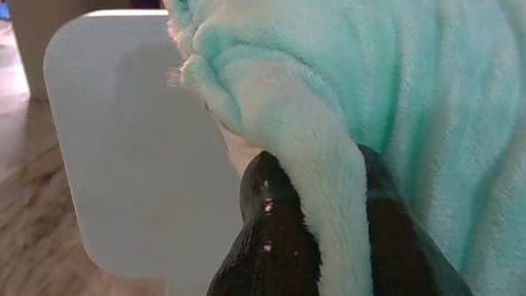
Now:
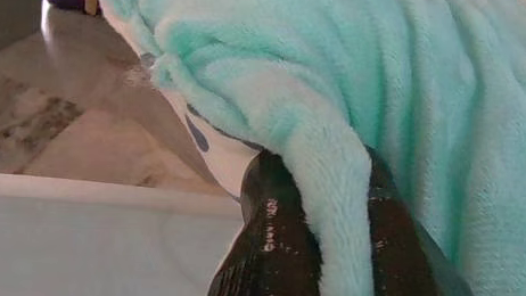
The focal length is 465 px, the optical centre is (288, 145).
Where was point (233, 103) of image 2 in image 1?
moved
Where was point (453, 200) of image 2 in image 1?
moved
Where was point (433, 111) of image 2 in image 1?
moved
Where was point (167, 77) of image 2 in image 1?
moved
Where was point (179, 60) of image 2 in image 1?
moved
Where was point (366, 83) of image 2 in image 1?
moved
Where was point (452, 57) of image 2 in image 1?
moved
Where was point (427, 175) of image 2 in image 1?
moved
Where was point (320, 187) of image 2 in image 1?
moved
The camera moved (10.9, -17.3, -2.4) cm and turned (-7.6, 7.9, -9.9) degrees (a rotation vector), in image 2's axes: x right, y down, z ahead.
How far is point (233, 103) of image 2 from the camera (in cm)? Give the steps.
Same point in image 1: it moved, so can't triangulate
Estimated depth: about 8.7 cm
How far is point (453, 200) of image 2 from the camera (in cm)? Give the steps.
Same point in image 1: it moved, so can't triangulate
Estimated depth: about 9.5 cm
